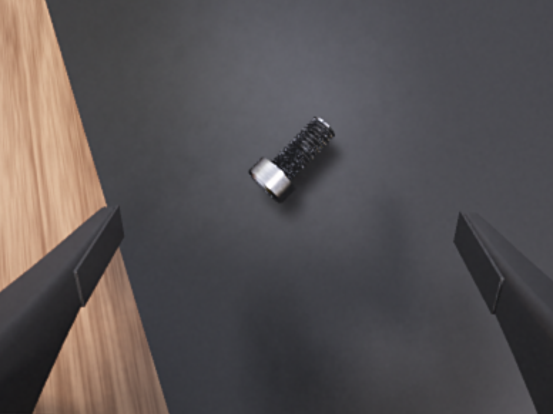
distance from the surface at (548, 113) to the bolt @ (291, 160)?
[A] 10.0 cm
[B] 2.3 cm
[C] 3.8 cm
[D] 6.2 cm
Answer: A
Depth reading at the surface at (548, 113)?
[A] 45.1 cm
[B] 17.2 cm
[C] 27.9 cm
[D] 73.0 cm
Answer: B
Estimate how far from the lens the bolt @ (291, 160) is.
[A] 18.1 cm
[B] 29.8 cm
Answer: A
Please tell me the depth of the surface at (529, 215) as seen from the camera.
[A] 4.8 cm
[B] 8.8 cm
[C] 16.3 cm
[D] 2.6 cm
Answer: C
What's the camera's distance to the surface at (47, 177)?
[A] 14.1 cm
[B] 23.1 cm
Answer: B
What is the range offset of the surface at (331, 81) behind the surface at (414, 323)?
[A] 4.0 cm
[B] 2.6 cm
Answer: A
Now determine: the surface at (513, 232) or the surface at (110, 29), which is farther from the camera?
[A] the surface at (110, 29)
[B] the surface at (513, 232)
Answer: A
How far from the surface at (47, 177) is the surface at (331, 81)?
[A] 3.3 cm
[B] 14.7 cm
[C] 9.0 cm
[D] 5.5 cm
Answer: B
